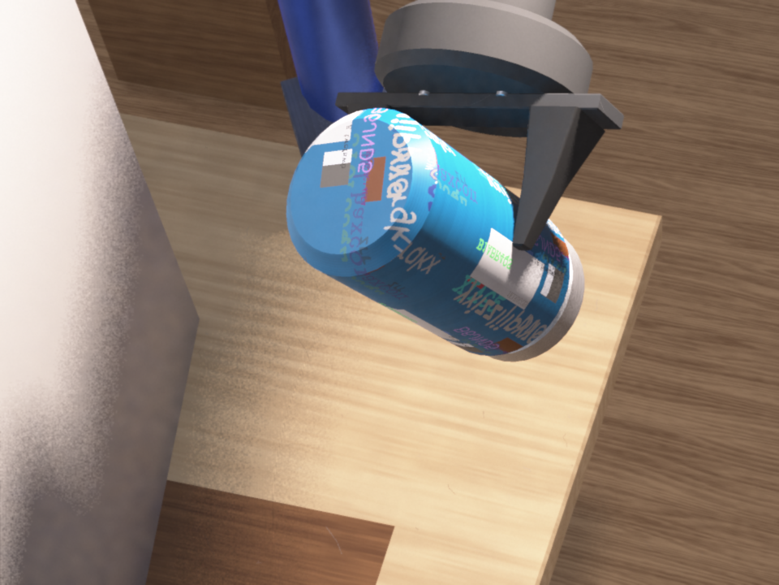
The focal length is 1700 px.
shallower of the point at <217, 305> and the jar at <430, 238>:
The jar at <430, 238>.
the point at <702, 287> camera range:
2.18 metres.
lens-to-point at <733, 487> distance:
2.01 metres.
